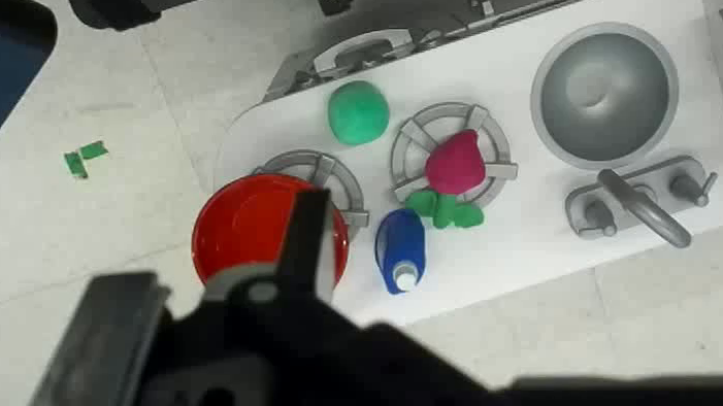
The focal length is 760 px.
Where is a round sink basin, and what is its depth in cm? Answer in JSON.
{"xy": [606, 94], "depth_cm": 89.0}
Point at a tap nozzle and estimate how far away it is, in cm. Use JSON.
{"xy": [644, 209], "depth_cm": 75.3}
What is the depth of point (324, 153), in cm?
84.1
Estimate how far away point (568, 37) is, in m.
0.843
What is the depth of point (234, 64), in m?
1.266
